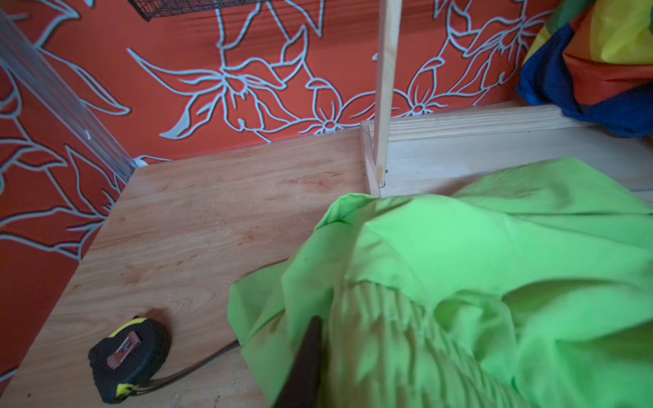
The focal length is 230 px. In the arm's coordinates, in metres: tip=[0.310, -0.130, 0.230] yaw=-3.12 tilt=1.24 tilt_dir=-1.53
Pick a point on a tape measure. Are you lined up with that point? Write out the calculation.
Tape measure: at (126, 359)
Going straight down, the gripper lands at: (345, 391)
Error right in the image ~ -0.244 m
Error up in the image ~ 0.027 m
Image right, in the arm's axes = (cos(yaw), sin(yaw)) = (cos(-3.12), sin(-3.12)) = (-1.000, -0.022)
Image up, in the arm's axes = (-sin(yaw), cos(yaw)) = (0.022, -1.000)
Move = error right * image right + error up * image up = -0.244 * (-1.000, -0.022) + 0.027 * (0.022, -1.000) = (0.245, -0.022) m
Target = tip + move = (0.310, -0.130) + (0.245, -0.022) = (0.555, -0.152) m
Distance to move = sqrt(0.245**2 + (-0.022)**2) = 0.246 m
Lined up (within 0.02 m)? 0.246 >= 0.02, so no
